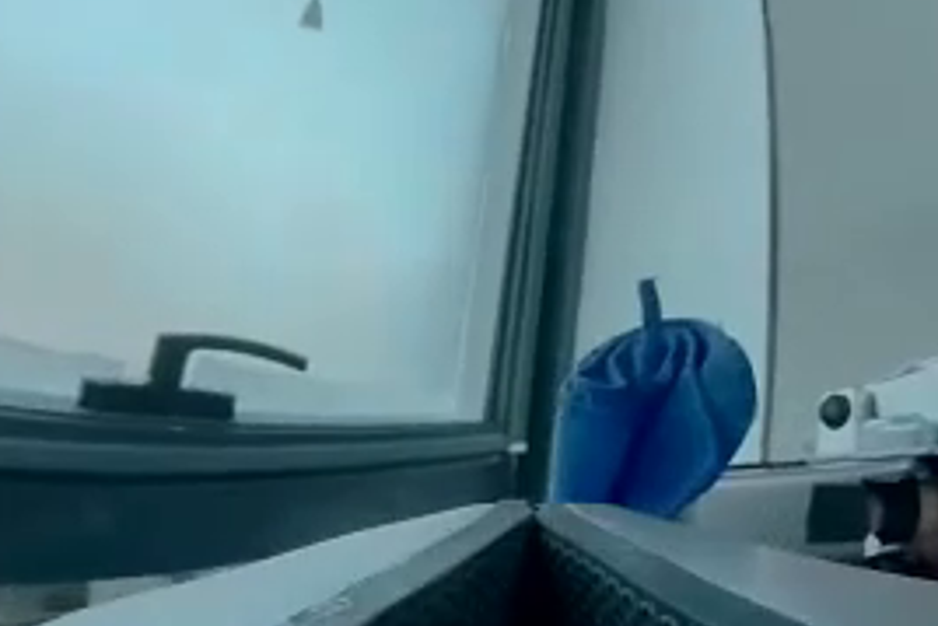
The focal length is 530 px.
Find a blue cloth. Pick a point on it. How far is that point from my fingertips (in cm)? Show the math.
Where the fingertips would meet: pixel (553, 490), depth: about 11.0 cm
Blue cloth: pixel (656, 407), depth: about 14.9 cm
Ahead = object depth - fingertip depth = 14.9 - 11.0 = 3.9 cm
Right of the fingertips: about 3.3 cm
Down from the fingertips: about -0.6 cm
Distance = sqrt(ahead^2 + right^2 + down^2) = sqrt(3.9^2 + 3.3^2 + (-0.6)^2) = 5.1 cm
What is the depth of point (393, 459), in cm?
48.7
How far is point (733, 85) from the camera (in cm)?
65.9
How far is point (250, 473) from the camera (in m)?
0.364
